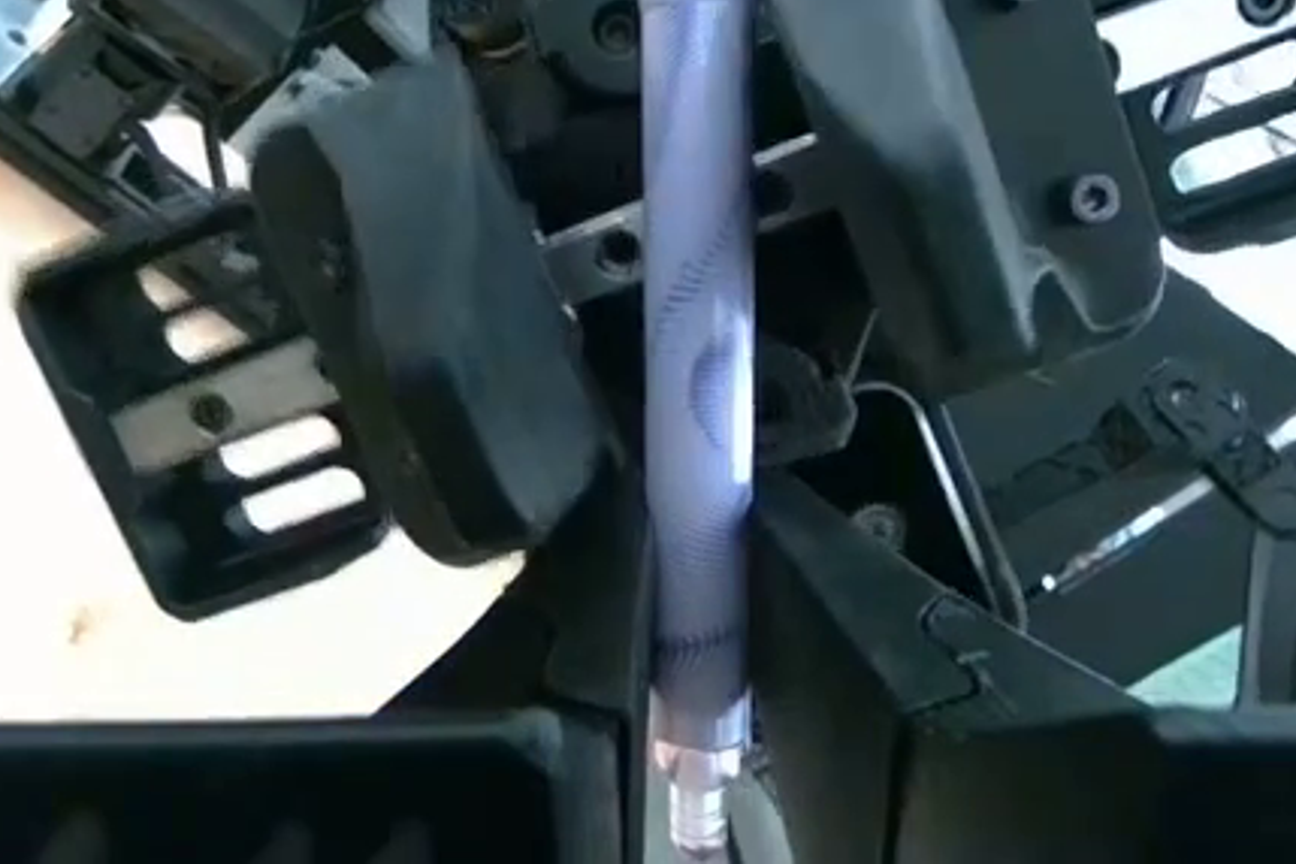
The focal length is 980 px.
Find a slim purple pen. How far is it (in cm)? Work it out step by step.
Position in the image: (696, 291)
Edges: (643, 319), (752, 320)
Size in the image = sqrt((752 - 643)^2 + (320 - 319)^2) = 109 px
Real size: about 1.0 cm
Depth = focal length * real size / size in the image = 980 * 1.0 / 109 = 9.0 cm
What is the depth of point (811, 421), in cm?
14.3
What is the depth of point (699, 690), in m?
0.09
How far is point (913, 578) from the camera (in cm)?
7.6
